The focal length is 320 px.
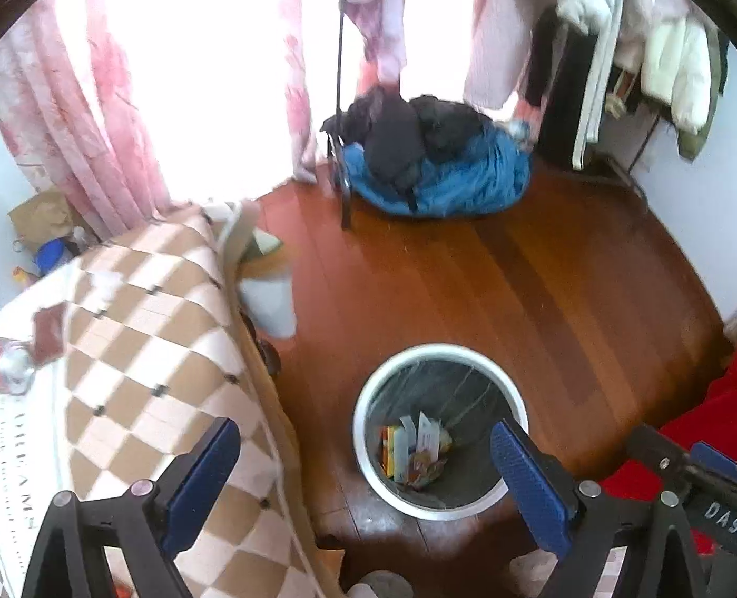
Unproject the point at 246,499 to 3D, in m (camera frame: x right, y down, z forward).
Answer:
(-0.098, 0.158, 0.209)

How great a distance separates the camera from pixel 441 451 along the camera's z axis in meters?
0.59

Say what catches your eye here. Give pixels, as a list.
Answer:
- small red packet (48, 331)
- crumpled clear wrapper (104, 287)

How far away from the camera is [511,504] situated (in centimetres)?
55.9

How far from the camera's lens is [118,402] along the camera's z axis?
0.23 m

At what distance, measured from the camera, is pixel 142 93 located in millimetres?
575

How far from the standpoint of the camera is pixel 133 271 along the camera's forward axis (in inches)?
12.31

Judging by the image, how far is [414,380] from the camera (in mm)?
507

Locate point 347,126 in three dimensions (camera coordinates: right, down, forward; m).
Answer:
(-0.062, -0.541, 0.912)

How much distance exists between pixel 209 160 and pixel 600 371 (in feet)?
4.20

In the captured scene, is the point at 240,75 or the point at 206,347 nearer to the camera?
the point at 206,347

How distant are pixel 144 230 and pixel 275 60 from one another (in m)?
0.64

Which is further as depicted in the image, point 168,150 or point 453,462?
point 168,150

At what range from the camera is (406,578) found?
47.1 centimetres

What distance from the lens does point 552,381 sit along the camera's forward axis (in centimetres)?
71.8

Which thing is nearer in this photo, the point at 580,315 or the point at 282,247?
the point at 282,247

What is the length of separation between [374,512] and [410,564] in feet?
0.47

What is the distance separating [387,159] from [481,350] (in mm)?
540
